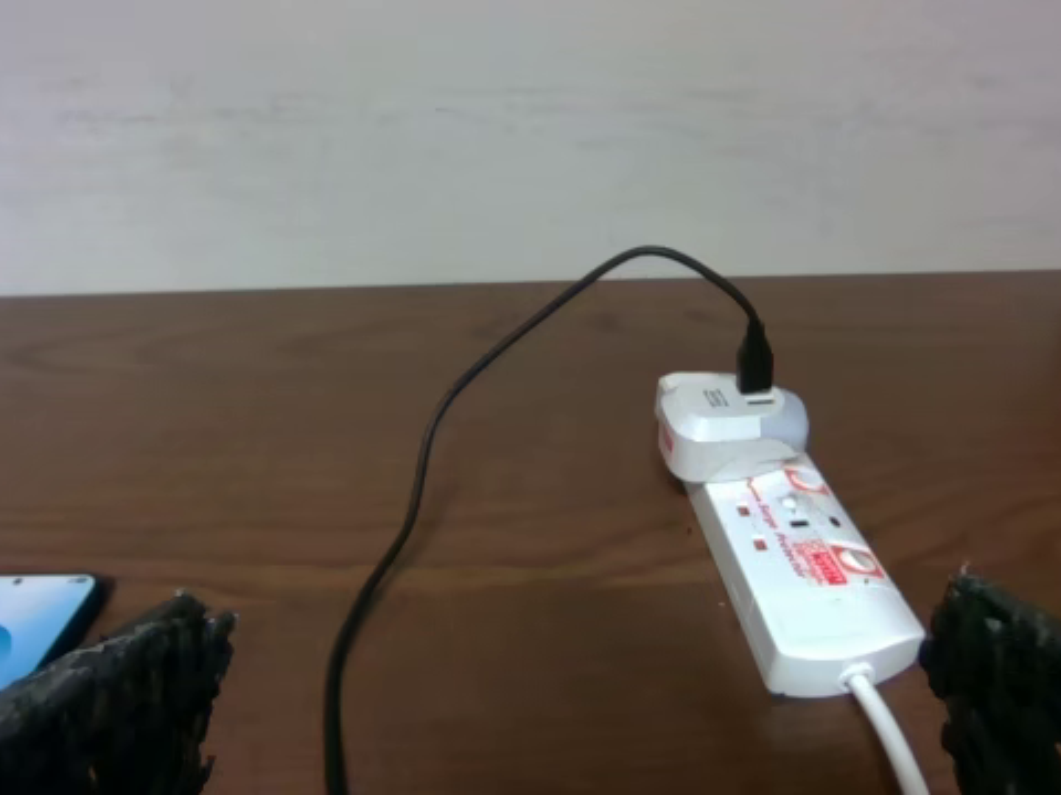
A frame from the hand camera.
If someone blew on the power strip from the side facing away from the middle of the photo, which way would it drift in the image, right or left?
left
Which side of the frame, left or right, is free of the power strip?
left
